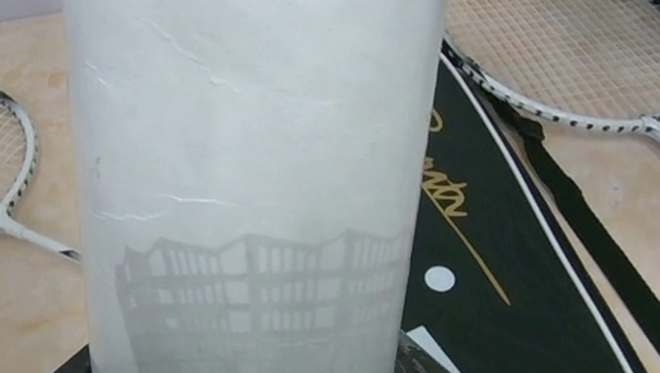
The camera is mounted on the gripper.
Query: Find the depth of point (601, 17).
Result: 54.7 centimeters
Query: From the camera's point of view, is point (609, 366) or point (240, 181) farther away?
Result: Point (609, 366)
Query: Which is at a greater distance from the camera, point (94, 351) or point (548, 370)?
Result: Point (548, 370)
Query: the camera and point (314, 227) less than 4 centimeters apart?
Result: Nope
